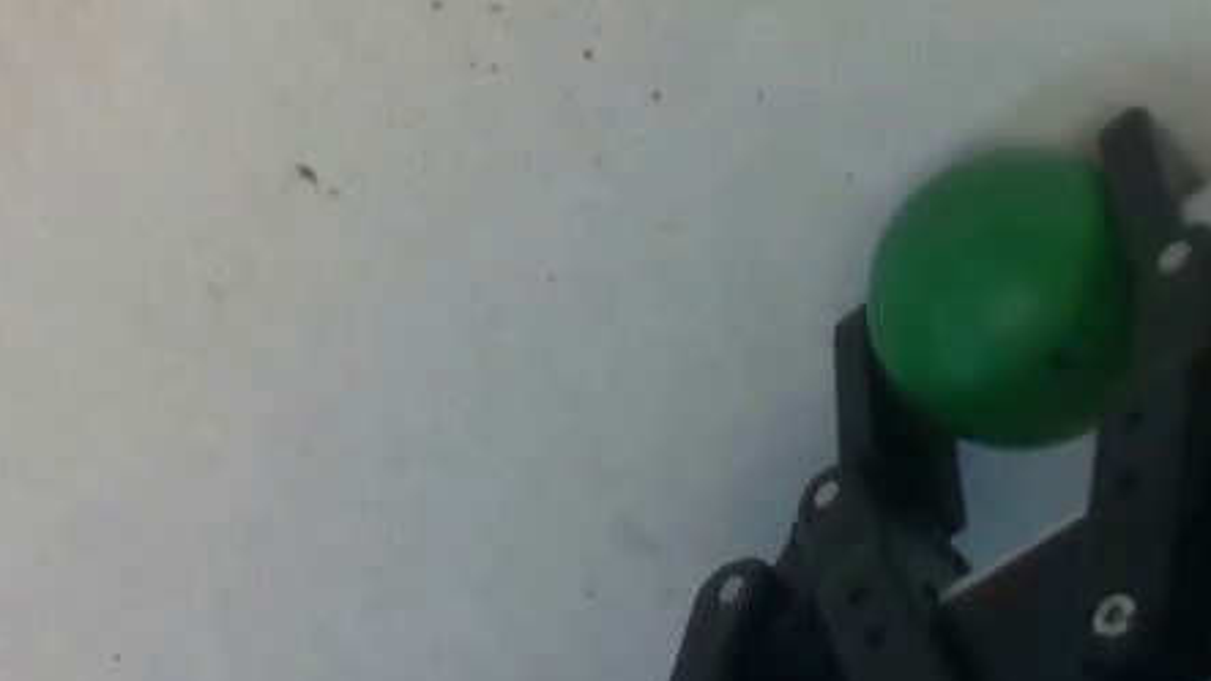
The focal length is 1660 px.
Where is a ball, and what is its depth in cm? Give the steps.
Pixel: (1004, 302)
Endpoints: (1000, 146), (1000, 447)
Apparent size = 447 - 146 = 301 px
Real size ≈ 4.4 cm
Distance from the camera = focal length × real size / apparent size = 1660 × 4.4 / 301 = 24.3 cm
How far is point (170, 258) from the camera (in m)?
0.265
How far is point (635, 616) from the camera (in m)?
0.318
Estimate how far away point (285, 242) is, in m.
0.263
